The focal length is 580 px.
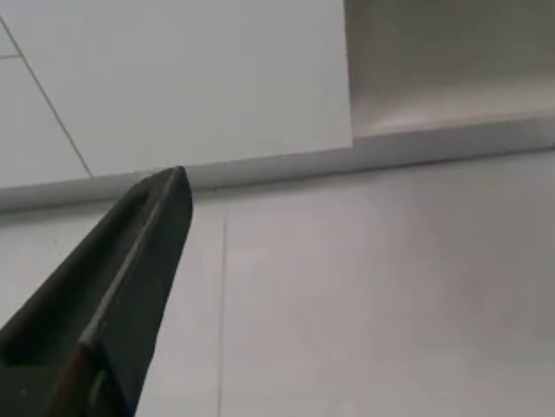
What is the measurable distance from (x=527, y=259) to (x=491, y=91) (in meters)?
0.262

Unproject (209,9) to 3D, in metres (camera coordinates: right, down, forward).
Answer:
(-0.077, -0.229, 0.696)

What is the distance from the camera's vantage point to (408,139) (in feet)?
3.021

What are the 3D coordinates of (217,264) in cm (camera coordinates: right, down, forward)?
(-8.6, 8.4, 90.0)

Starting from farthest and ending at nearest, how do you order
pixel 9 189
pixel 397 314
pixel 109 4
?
1. pixel 9 189
2. pixel 397 314
3. pixel 109 4

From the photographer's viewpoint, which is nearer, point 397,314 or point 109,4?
point 109,4

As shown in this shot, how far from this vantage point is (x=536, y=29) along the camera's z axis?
94.5cm

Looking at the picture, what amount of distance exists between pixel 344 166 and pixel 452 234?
0.212m

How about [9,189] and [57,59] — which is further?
[9,189]

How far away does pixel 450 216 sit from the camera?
89.8cm

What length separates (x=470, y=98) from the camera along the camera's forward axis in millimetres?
859

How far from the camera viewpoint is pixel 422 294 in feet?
2.688

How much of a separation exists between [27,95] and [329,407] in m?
0.546

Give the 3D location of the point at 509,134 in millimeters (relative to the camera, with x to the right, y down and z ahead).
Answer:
(384, -123, 926)

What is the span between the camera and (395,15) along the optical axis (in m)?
1.016

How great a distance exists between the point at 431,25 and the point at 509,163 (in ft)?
0.897

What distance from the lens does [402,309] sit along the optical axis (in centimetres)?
81.0

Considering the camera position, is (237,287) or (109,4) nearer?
(109,4)

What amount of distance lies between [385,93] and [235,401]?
495 millimetres

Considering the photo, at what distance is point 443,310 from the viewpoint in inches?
31.43

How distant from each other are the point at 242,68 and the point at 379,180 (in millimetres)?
320

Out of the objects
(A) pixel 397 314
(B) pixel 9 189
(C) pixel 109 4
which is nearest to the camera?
(C) pixel 109 4

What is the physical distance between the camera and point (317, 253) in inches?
34.96
